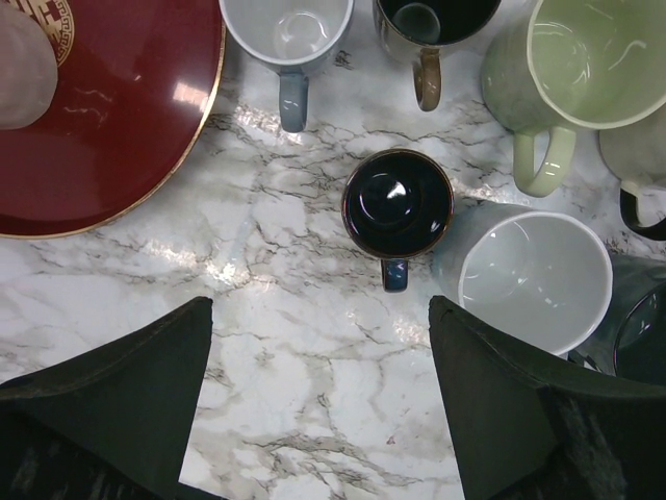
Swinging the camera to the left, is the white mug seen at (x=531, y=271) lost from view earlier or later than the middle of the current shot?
earlier
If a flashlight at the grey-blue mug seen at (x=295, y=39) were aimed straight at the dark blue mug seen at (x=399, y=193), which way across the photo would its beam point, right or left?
right
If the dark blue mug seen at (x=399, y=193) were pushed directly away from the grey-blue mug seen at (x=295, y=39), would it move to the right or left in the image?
right
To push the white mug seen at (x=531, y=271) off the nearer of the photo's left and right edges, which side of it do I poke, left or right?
left
